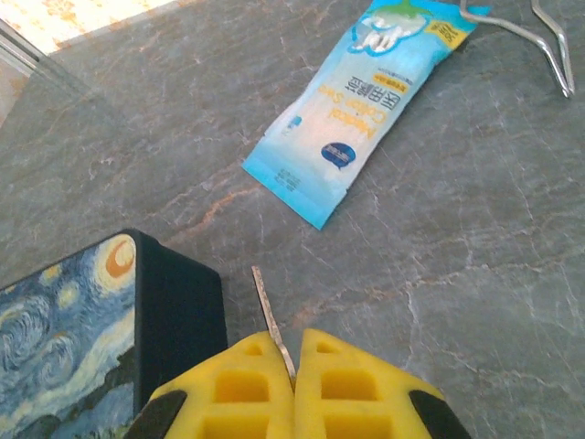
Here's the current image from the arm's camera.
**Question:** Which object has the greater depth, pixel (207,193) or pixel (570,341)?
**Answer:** pixel (207,193)

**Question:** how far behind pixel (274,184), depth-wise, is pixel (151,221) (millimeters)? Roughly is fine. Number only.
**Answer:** 43

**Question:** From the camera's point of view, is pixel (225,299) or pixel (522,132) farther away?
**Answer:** pixel (225,299)

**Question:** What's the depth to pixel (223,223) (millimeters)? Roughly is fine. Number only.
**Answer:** 265

